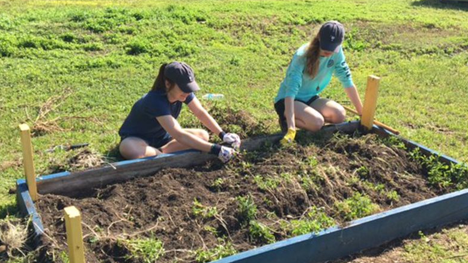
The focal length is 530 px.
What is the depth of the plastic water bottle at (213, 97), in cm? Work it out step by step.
Endpoints: (202, 96), (224, 96)
Physical size ≈ 29.3 cm
Apparent size = 224 - 202 = 22 px
Distance from the camera = focal length * physical size / apparent size = 530 * 29.3 / 22 = 705.9 cm
